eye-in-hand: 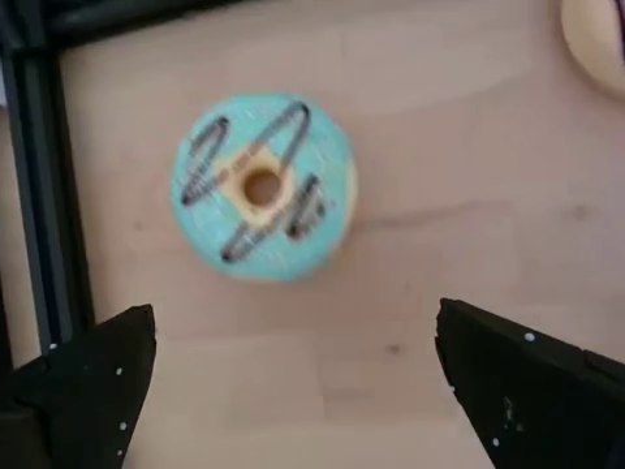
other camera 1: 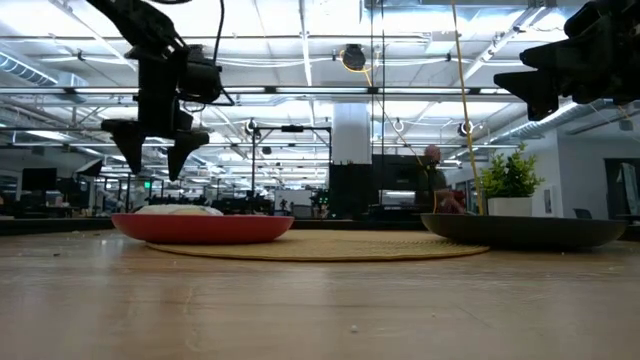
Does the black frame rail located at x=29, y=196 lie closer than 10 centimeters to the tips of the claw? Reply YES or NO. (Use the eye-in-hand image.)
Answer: NO
